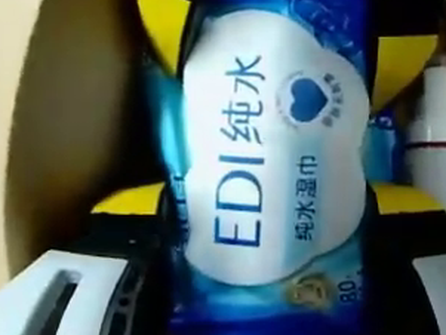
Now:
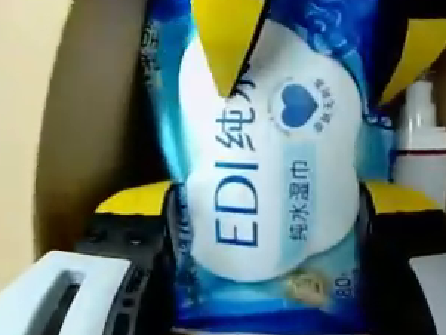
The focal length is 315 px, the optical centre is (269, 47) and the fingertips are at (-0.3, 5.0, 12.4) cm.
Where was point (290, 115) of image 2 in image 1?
[299, 109]
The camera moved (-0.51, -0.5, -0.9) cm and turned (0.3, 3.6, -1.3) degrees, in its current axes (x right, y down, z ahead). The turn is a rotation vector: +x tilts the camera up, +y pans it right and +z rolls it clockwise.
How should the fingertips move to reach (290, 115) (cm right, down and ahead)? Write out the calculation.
Match in image 1: (299, 109)
Lens distortion: small
Without the rotation = (299, 109) rotated by (-0.3, -3.6, 1.3) degrees = (278, 111)
Parallax in x = 278 - 290 = -12 px
Pixels from centre = 278 - 269 = 9 px
Depth = (focal length * move right - pixels from centre * move ahead) / parallax = (315 * (-0.51) - 9 * (-0.9)) / (-12) = (-160.65 - (-8.1)) / (-12) = -152.55 / (-12) = 12.7 cm
Right of the camera = (x - centre x) * depth / focal length = (290 - 269) * 12.7 / 315 = 0.8 cm
Down from the camera = (y - centre y) * depth / focal length = (115 - 47) * 12.7 / 315 = 2.7 cm
From the fingertips = (right, down, depth) - fingertips = (0.8, 2.7, 12.7) - (-0.3, 5.0, 12.4) = (1.1, -2.3, 0.3) cm
Between the fingers? no
